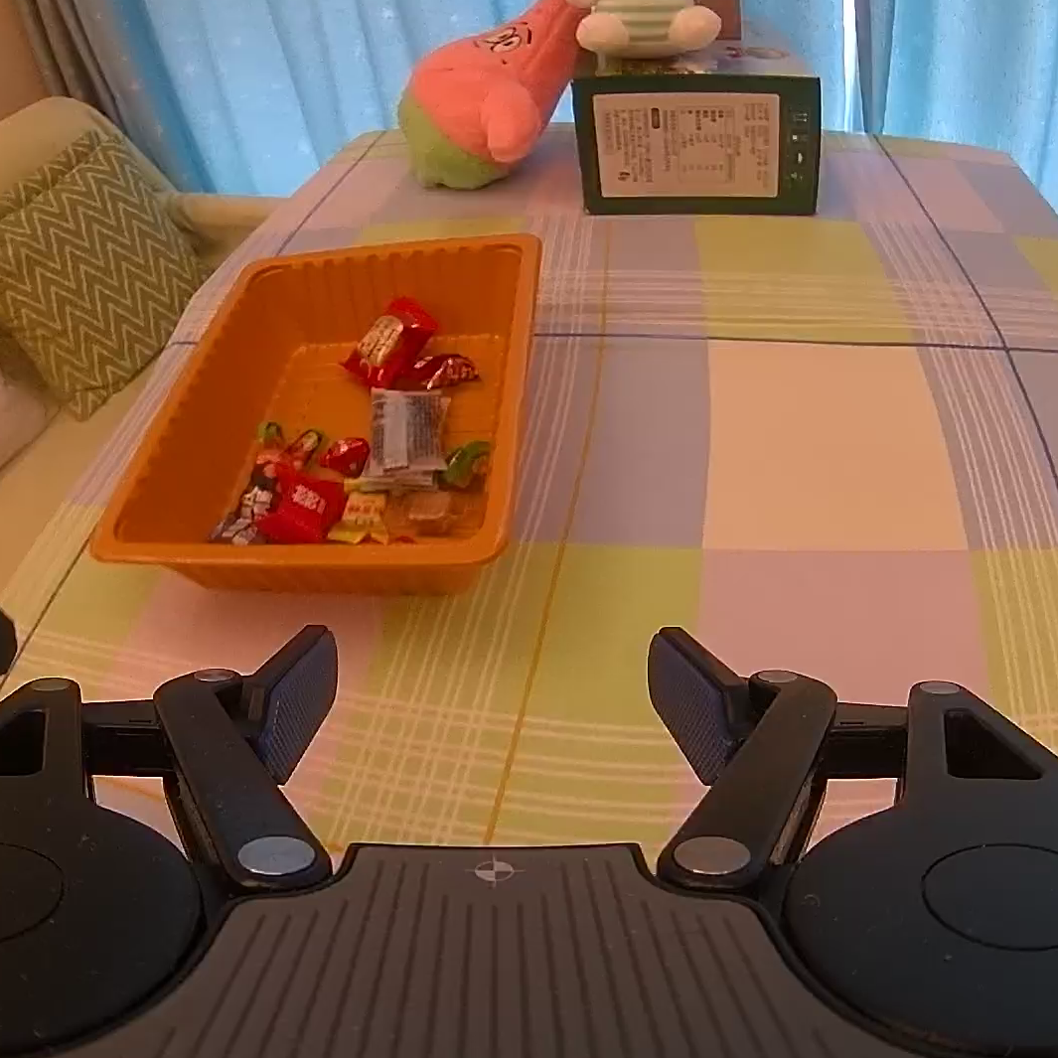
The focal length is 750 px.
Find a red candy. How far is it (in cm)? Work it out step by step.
Position in the image: (403, 330)
Endpoints: (363, 381), (421, 307)
Apparent size = √((421 - 363)² + (381 - 307)²) = 94 px
Actual size ≈ 6.3 cm
Distance from the camera = focal length · actual size / apparent size = 750 · 6.3 / 94 = 50.3 cm
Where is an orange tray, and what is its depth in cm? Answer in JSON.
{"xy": [271, 353], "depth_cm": 51.1}
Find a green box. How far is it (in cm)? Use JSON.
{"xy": [718, 128], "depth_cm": 54.3}
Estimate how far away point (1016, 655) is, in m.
0.29
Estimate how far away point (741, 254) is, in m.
0.55
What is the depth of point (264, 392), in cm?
49.5
